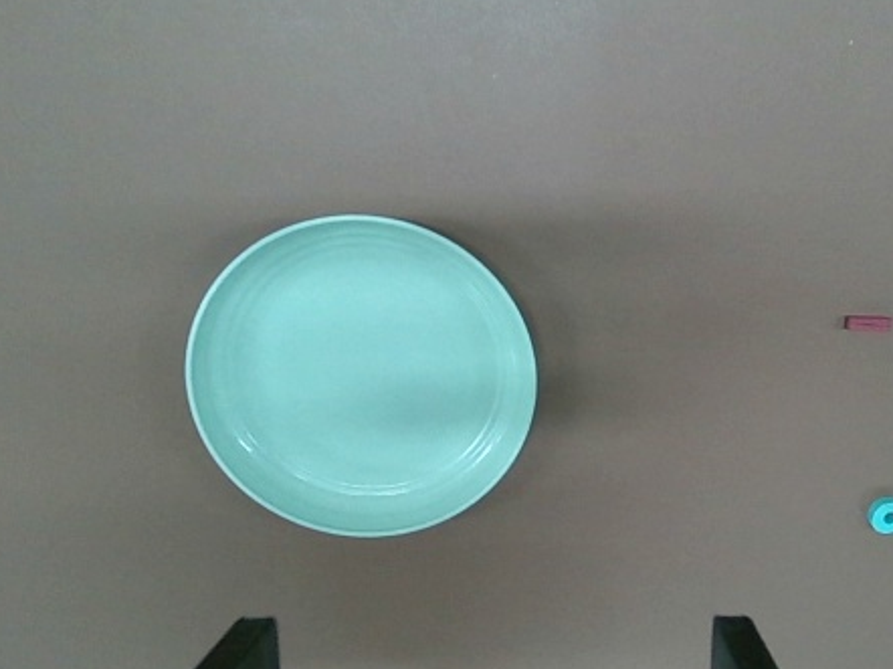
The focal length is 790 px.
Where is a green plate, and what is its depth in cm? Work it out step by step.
Pixel: (362, 358)
Edges: (186, 376), (536, 376)
Size in the image = 536 - 186 = 350 px
True size ≈ 19.7 cm
Depth = focal length × true size / size in the image = 790 × 19.7 / 350 = 44.5 cm
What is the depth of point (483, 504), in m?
0.509
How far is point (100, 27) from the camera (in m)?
0.401
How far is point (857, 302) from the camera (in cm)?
48.9
